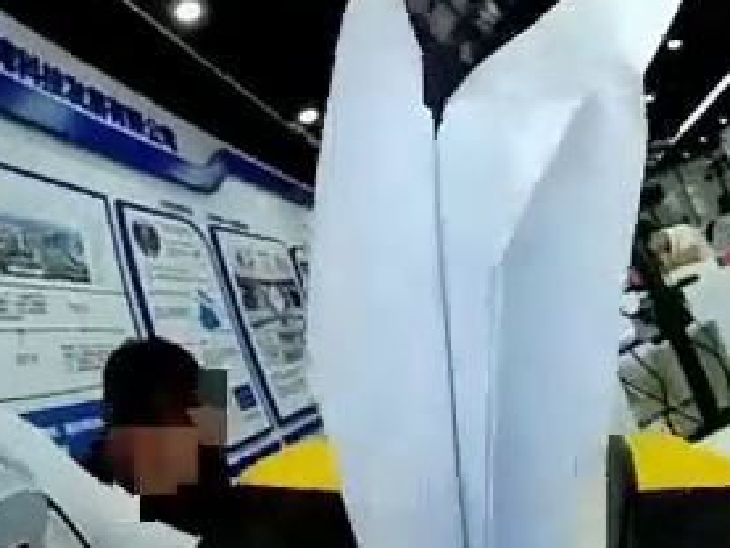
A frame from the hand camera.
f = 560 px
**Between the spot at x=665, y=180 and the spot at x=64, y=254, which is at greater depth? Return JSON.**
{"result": "spot at x=665, y=180"}

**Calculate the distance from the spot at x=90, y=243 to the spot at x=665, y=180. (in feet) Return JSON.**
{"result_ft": 15.6}

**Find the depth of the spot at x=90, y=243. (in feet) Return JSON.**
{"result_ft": 6.4}

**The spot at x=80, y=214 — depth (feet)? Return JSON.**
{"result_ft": 6.4}

